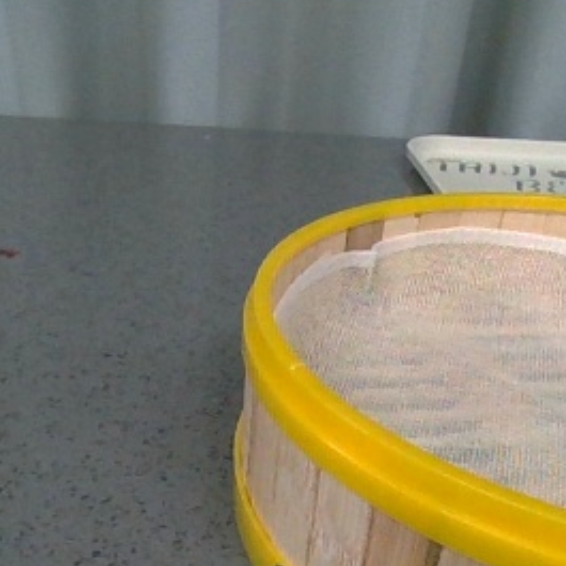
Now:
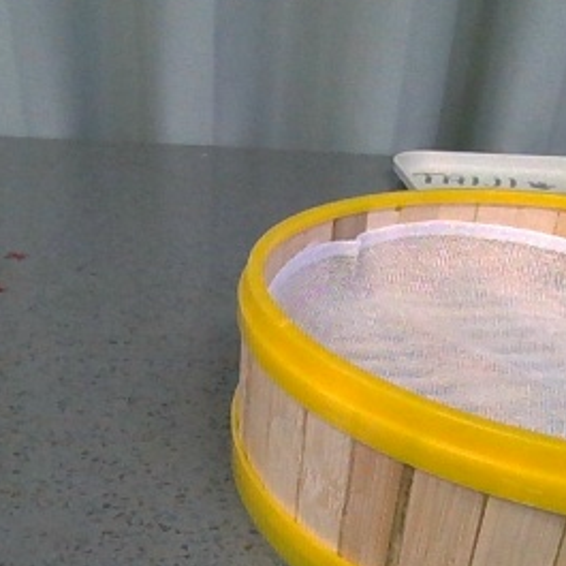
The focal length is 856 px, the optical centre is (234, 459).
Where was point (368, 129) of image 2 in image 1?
[380, 109]
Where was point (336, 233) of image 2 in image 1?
[350, 243]
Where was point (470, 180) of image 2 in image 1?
[488, 167]
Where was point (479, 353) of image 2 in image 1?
[505, 380]
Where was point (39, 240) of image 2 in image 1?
[31, 234]
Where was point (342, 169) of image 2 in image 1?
[353, 155]
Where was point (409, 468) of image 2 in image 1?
[435, 545]
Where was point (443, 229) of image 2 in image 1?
[465, 236]
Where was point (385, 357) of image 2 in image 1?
[403, 385]
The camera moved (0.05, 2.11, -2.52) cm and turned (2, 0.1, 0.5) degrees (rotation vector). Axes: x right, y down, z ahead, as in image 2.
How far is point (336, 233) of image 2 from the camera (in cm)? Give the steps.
Match in image 1: (350, 243)
Lens distortion: small
Corrected for the turn = (350, 243) rotated by (-2, -0.1, -0.5) degrees = (346, 274)
Shift in y = 274 - 233 = 41 px
Pixels from centre = 274 - 459 = -185 px
Depth = (focal length * move down - pixels from centre * move ahead) / shift = (856 * 2.11 - (-185) * (-2.52)) / 41 = (1806.16 - 466.2) / 41 = 1339.96 / 41 = 32.7 cm
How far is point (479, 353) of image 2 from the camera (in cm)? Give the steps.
Match in image 1: (505, 380)
Lens distortion: small
Corrected for the turn = (505, 380) rotated by (-2, -0.1, -0.5) degrees = (502, 408)
Shift in y = 408 - 353 = 55 px
Pixels from centre = 408 - 459 = -51 px
Depth = (focal length * move down - pixels from centre * move ahead) / shift = (856 * 2.11 - (-51) * (-2.52)) / 55 = (1806.16 - 128.52) / 55 = 1677.64 / 55 = 30.5 cm
